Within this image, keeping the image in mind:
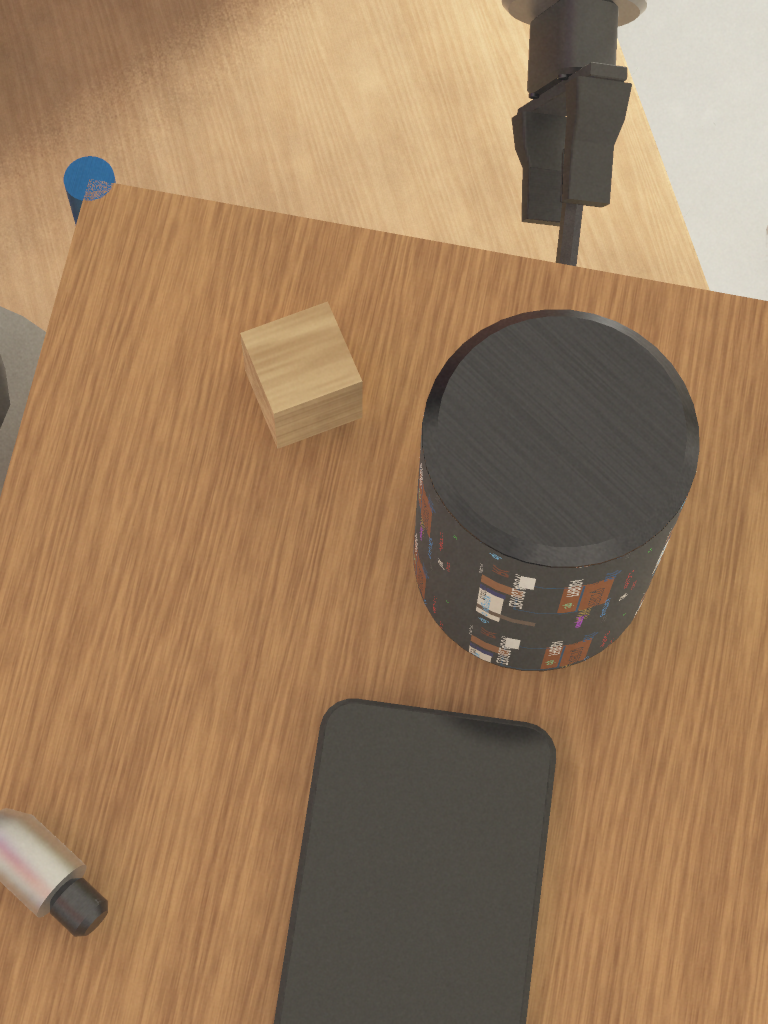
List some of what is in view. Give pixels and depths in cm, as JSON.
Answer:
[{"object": "block", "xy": [302, 374], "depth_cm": 63.5}, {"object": "can", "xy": [549, 486], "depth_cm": 53.7}]

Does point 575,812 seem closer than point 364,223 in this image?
Yes

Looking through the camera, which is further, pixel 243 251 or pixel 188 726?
pixel 243 251

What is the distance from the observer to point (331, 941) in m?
0.597

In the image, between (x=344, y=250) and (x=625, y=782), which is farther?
(x=344, y=250)

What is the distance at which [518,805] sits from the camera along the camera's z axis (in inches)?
24.06

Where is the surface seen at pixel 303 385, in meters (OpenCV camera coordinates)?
(-0.025, -0.039, 0.634)

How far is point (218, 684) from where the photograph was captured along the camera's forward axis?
0.631 m

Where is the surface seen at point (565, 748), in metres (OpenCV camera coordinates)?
(0.055, 0.072, 0.625)

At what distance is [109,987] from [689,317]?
0.926 feet

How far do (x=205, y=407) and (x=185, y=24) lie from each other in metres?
0.619

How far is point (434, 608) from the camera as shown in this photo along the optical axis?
24.57 inches

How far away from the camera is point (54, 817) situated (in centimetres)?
61.7

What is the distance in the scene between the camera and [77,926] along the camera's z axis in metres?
0.590

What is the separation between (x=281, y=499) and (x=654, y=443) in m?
0.153

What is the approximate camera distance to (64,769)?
62.2 centimetres

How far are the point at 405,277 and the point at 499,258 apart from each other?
0.032 meters

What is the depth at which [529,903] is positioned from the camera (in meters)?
0.601
